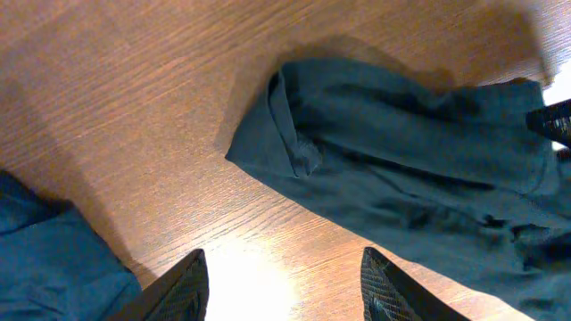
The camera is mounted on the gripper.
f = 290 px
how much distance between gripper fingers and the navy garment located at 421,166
20.9 centimeters
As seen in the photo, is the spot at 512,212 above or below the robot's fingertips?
above
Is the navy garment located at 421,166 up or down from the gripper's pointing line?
down
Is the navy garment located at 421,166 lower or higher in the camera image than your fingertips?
higher
